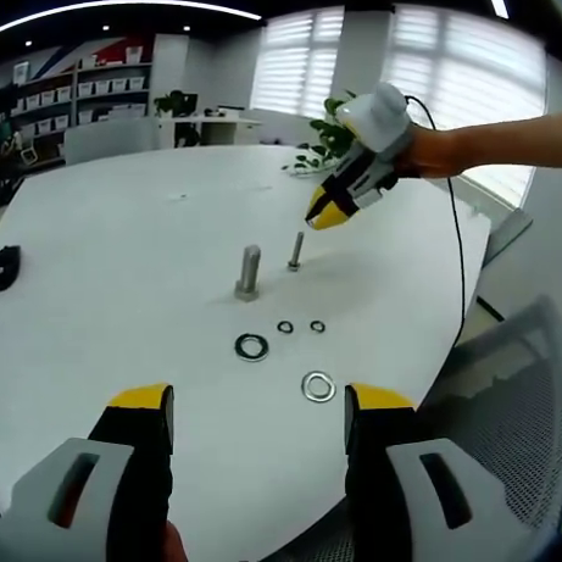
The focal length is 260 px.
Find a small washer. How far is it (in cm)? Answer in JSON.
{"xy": [245, 337], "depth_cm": 27.6}
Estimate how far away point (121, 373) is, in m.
0.215
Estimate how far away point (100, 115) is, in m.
3.036
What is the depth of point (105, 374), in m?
0.210
